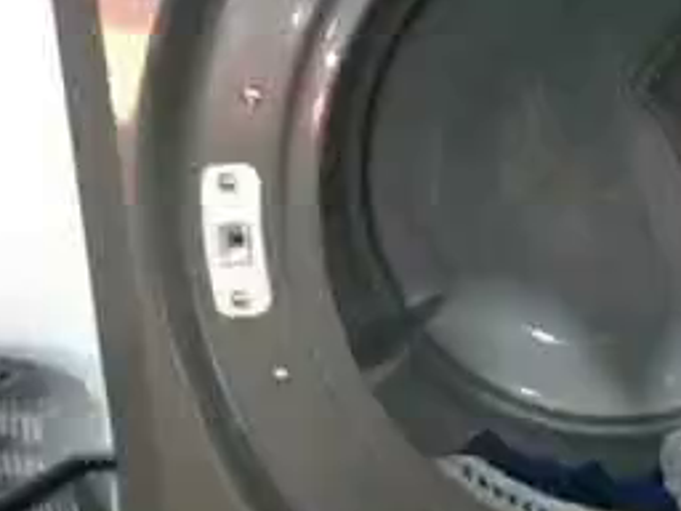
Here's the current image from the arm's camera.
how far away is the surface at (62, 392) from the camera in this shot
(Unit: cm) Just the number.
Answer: 10.9
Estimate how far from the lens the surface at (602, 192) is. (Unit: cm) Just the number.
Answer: 8.6
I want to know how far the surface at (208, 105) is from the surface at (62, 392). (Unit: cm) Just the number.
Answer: 7.8
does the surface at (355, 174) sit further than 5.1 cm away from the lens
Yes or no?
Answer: yes
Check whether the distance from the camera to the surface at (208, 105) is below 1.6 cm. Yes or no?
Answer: no
